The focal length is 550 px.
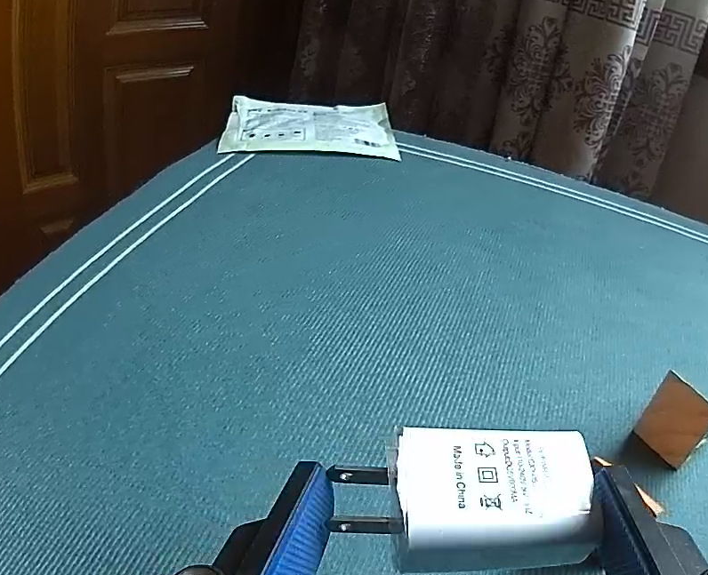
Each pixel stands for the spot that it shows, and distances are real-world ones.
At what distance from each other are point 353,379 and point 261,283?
8.2 cm

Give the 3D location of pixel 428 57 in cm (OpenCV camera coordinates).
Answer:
(9.4, -32.9, 72.5)

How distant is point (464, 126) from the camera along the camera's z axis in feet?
2.484

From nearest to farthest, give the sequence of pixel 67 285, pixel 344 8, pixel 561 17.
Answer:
pixel 67 285 → pixel 561 17 → pixel 344 8

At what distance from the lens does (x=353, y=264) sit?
12.13 inches

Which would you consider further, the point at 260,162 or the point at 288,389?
the point at 260,162

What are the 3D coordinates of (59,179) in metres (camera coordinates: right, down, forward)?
(-0.538, -0.199, 0.872)

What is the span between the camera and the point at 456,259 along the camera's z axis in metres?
0.324

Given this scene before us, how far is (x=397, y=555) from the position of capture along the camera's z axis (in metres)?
0.103

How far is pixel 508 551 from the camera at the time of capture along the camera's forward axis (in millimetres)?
97

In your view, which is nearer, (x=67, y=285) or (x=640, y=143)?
(x=67, y=285)

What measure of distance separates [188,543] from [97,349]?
4.29 inches

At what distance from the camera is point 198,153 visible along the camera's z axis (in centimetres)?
41.1

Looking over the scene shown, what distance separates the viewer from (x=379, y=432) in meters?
0.214

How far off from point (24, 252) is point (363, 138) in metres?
0.777

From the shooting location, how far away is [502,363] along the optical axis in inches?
9.94

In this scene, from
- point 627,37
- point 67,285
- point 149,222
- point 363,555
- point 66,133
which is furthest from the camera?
point 66,133

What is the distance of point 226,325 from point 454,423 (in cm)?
11.6

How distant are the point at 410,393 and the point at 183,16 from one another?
0.875m

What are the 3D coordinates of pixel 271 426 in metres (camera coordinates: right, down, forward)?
(-0.034, 0.054, 0.211)

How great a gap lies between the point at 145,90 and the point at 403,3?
47.0cm

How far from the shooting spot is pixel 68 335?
0.784 feet

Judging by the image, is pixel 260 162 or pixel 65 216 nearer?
pixel 260 162
